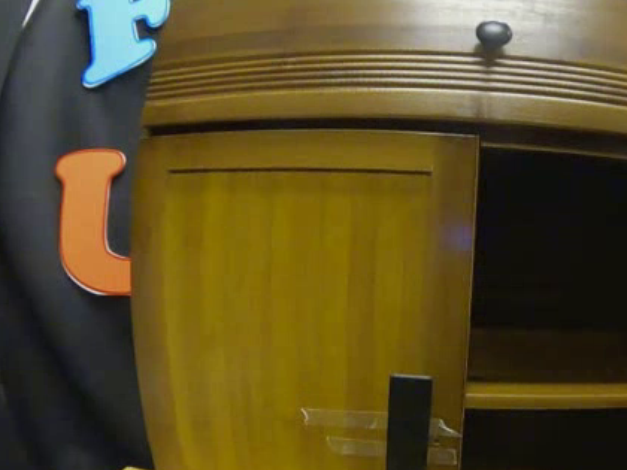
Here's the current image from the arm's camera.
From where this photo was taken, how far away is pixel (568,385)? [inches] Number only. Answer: 12.6
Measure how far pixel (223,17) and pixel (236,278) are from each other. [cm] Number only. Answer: 24.9
